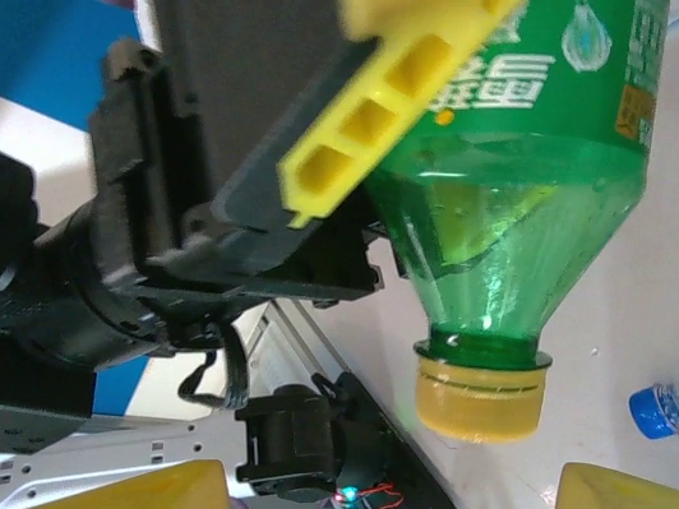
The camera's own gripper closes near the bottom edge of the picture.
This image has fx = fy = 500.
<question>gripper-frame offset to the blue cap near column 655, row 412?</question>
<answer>15.7 cm right, 11.7 cm down and 16.8 cm forward.</answer>
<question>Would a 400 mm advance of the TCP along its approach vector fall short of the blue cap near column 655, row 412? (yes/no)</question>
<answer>No.</answer>
